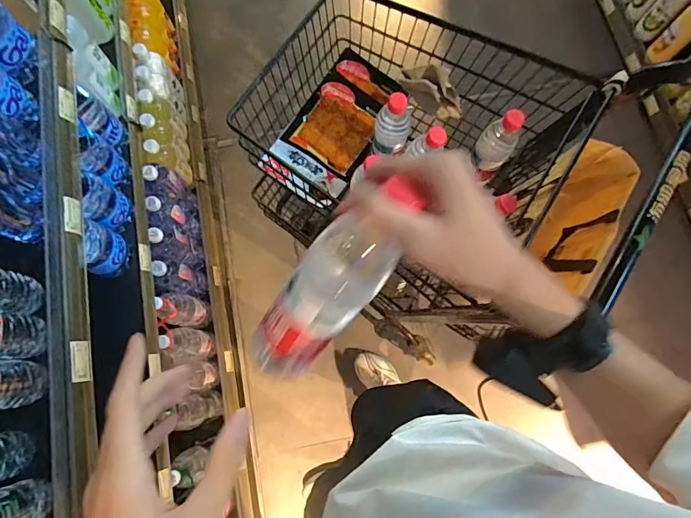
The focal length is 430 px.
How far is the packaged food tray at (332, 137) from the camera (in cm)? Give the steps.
Endpoints: (381, 71), (289, 190)
Physical size ~ 32.8 cm
Size in pixels = sqrt((381 - 289)**2 + (190 - 71)**2) = 150 px
Distance = focal length * physical size / size in pixels = 430 * 32.8 / 150 = 94.0 cm
